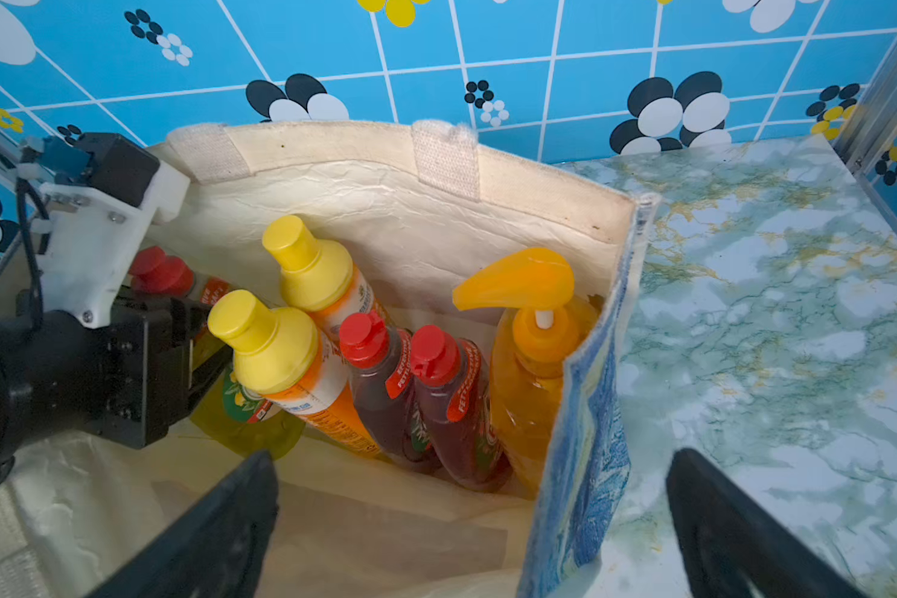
- Distance from the jaw tips to the bag at 394,188 along the approach axis? Use centimetres. Roughly is fine. Tell me briefly.
- About 18 centimeters.
- By how much, and which way, is the bag at 394,188 off to the side of the gripper? Use centimetres. Roughly is fine. Tell me briefly.
- 4 centimeters to the left.
